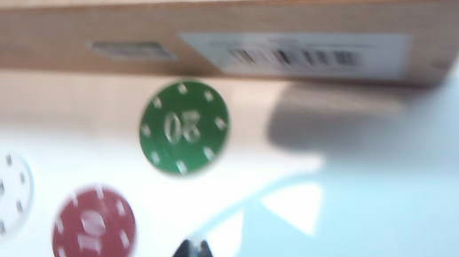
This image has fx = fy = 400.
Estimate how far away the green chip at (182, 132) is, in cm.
15.6
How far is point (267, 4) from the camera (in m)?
0.09
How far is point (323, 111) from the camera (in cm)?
14.4
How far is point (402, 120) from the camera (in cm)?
13.5
